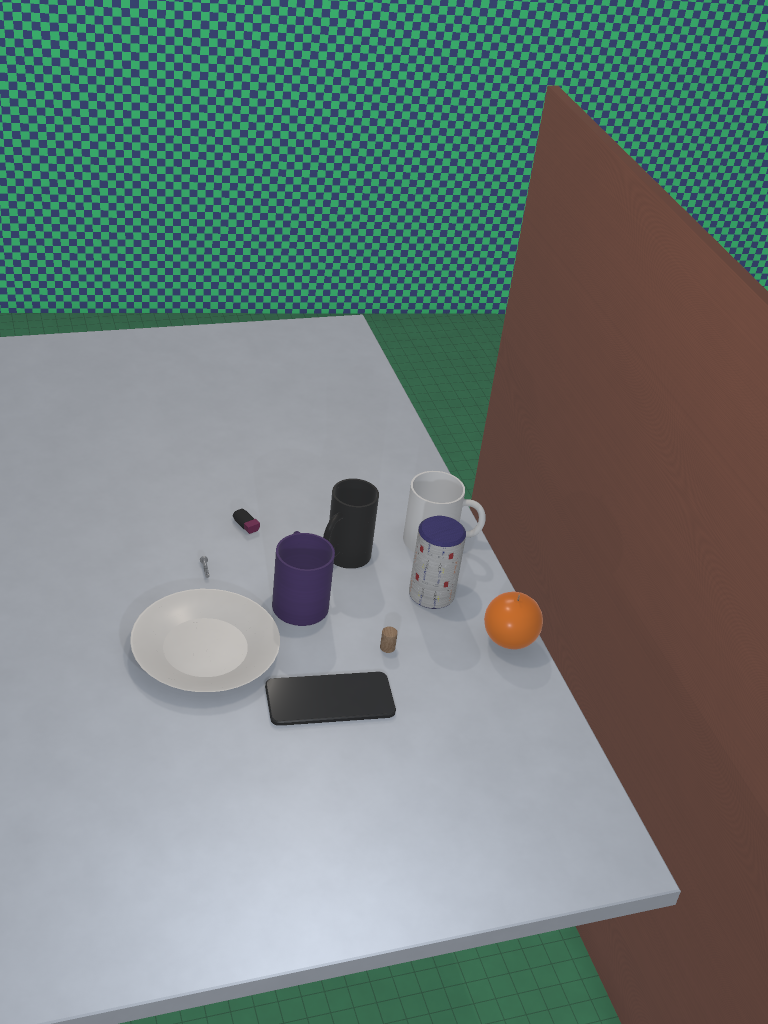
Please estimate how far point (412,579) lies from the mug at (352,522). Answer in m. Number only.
0.12

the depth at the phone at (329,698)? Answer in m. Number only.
1.70

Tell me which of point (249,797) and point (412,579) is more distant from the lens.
point (412,579)

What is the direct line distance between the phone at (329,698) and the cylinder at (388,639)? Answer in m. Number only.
0.12

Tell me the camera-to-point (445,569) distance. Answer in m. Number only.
1.82

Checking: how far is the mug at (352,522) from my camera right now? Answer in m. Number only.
1.86

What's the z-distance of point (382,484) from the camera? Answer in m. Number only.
2.08

